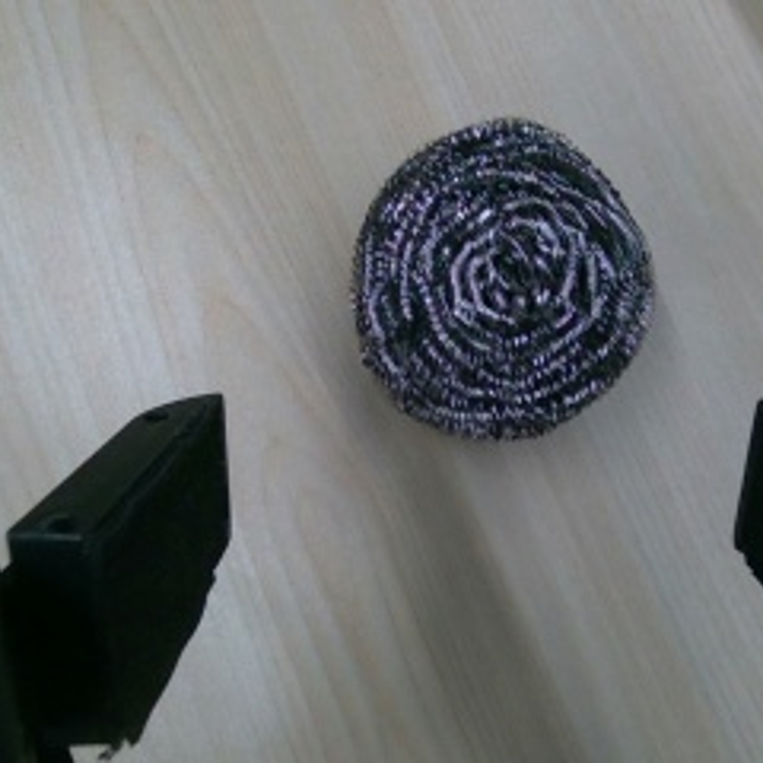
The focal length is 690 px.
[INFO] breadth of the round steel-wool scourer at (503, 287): 5.7 centimeters
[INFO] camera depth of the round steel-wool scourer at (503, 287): 12.6 centimeters
